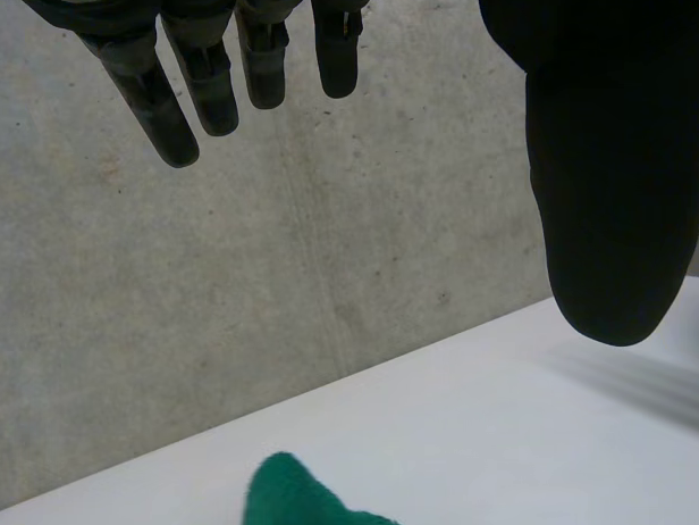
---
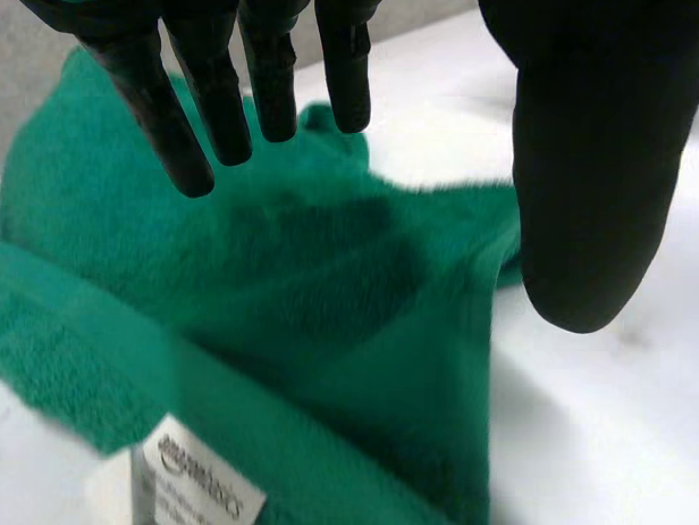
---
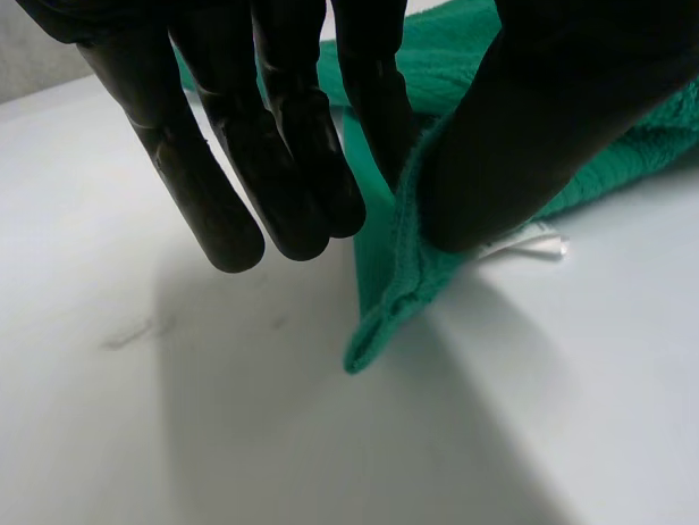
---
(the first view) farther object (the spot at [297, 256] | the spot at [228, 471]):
the spot at [297, 256]
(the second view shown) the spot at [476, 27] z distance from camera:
67 centimetres
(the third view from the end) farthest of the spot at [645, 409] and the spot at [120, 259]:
the spot at [120, 259]
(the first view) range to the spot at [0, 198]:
57 centimetres
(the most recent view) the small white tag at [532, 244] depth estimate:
15 centimetres
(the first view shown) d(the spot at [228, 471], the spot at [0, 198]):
46 centimetres
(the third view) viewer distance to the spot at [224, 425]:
12 centimetres
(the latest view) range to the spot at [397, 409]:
12 centimetres
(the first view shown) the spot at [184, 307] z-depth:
66 centimetres
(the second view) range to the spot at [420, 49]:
64 centimetres
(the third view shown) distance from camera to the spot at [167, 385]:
13 centimetres
